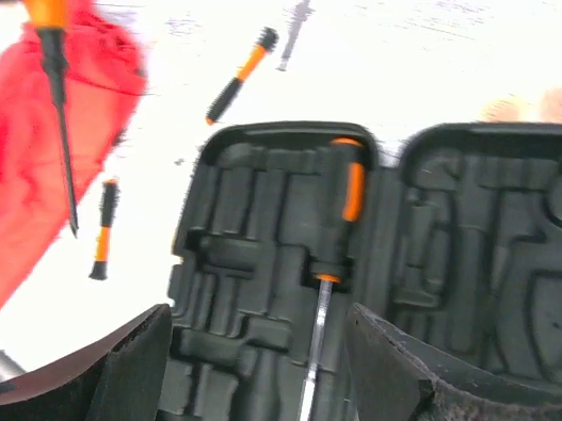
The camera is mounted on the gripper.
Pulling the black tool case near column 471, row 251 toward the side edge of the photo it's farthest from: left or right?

Left.

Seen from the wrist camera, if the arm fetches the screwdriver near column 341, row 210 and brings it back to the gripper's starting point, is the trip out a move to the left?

No.

